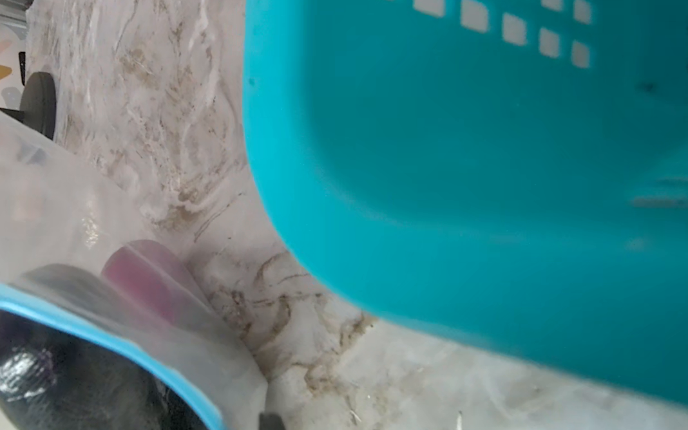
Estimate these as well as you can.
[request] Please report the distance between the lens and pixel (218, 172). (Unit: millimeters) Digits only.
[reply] 250
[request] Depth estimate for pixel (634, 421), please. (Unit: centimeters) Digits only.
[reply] 13.8
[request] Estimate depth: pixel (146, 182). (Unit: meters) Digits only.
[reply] 0.304
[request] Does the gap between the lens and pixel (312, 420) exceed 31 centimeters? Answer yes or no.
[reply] no
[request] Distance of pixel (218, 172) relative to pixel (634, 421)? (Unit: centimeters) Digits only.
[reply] 20.1
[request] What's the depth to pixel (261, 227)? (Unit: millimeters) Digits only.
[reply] 226
